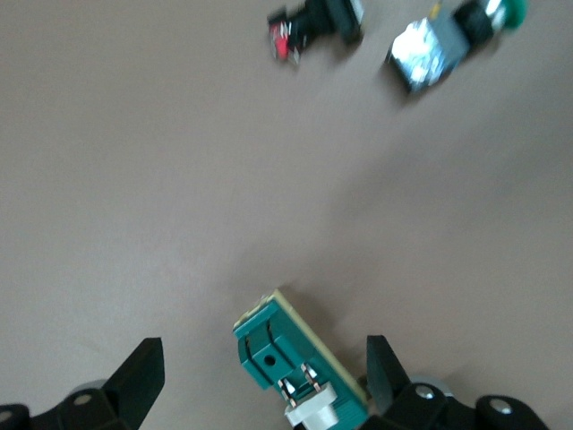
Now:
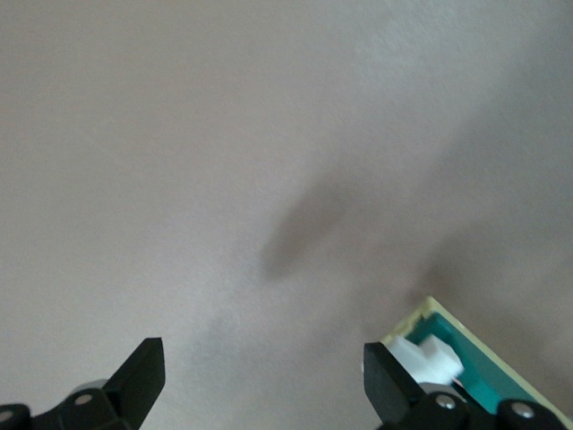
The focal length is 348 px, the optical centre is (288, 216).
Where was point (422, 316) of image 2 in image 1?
[266, 300]
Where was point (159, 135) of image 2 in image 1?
[111, 158]
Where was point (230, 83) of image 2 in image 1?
[166, 134]
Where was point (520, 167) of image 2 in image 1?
[332, 217]
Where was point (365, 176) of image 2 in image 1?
[244, 209]
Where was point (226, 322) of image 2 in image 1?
[142, 293]
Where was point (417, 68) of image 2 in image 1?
[281, 149]
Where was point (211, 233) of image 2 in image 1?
[139, 230]
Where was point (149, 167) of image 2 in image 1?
[100, 178]
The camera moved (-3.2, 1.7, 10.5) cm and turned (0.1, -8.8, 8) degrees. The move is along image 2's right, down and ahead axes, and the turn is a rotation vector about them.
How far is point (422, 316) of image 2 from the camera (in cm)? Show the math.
Same point in image 1: (266, 300)
Lens distortion: small
Corrected for the turn = (266, 300) rotated by (-0.1, 8.8, -8) degrees = (331, 300)
Parallax in x = 331 - 422 = -91 px
Pixels from centre = 331 - 288 = 43 px
Depth = (focal length * move right - pixels from centre * move ahead) / parallax = (348 * (-3.2) - 43 * 10.5) / (-91) = (-1113.6 - 451.5) / (-91) = -1565.1 / (-91) = 17.2 cm
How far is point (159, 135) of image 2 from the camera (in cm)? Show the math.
Same point in image 1: (111, 158)
Lens distortion: small
Corrected for the turn = (111, 158) rotated by (-0.1, 8.8, -8) degrees = (168, 182)
Parallax in y = 182 - 135 = 47 px
Pixels from centre = 182 - 216 = -34 px
Depth = (focal length * move down - pixels from centre * move ahead) / parallax = (348 * 1.7 - (-34) * 10.5) / 47 = (591.6 - (-357)) / 47 = 948.6 / 47 = 20.2 cm
